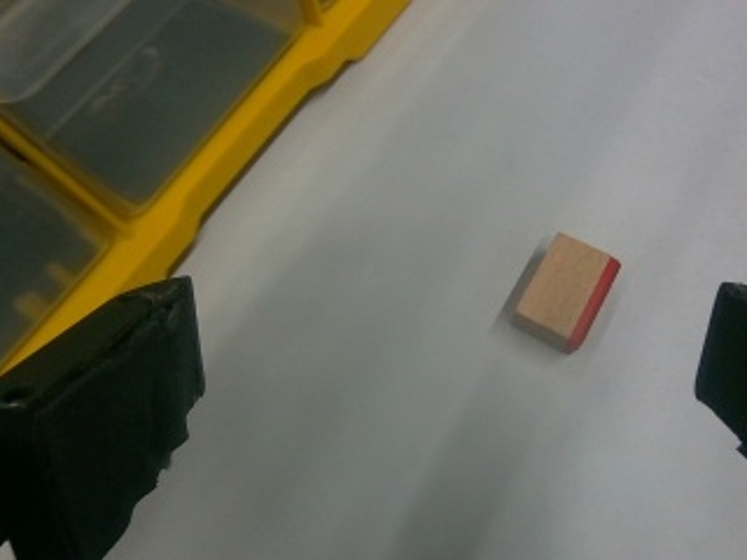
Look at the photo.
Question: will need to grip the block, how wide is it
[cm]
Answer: Edge to edge, the block spans 2.4cm.

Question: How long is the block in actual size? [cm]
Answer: Measured end to end, the block is approximately 3.7cm.

